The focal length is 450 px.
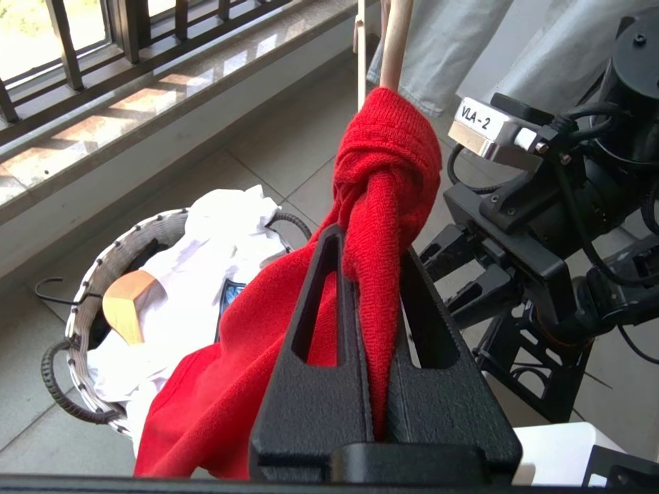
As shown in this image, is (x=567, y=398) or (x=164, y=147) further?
(x=164, y=147)

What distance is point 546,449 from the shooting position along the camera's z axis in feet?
1.282

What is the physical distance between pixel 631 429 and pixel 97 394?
4.412 ft

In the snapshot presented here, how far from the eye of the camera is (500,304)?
1.008 feet

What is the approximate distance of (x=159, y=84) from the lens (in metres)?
0.962

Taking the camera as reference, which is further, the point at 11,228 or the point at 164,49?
the point at 164,49

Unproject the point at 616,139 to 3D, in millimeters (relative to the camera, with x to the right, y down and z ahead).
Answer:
(161, -60, 251)

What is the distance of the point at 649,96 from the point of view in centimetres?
22.1

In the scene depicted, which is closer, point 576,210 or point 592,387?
point 576,210

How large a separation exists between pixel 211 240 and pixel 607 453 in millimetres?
592

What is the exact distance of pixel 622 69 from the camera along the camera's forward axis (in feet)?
0.749

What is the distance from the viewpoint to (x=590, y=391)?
125.5cm

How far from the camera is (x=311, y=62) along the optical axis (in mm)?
1378

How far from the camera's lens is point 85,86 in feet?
2.724

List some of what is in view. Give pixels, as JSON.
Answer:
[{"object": "round white mesh laundry basket", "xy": [96, 274]}]

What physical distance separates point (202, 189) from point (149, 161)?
182 mm

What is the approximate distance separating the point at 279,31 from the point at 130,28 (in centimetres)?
44.8

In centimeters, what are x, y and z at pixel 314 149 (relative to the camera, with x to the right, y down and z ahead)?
(-4.8, -29.7, 136.9)
